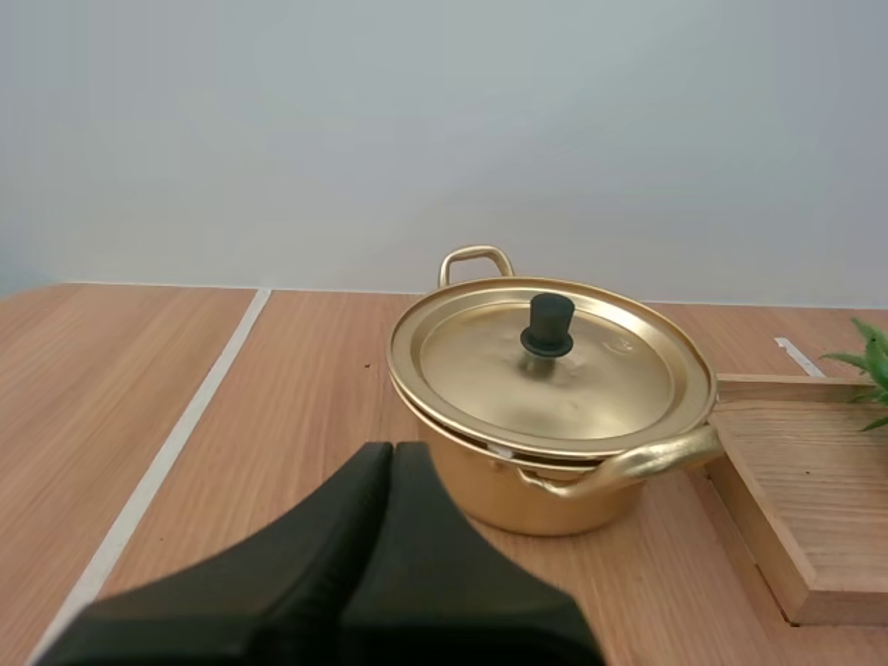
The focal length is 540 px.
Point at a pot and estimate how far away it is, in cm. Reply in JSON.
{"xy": [557, 394], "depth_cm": 25.4}
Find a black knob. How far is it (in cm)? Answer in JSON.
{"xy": [547, 339], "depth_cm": 27.5}
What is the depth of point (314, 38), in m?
0.383
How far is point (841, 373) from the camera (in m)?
0.411
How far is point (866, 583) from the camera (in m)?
0.229
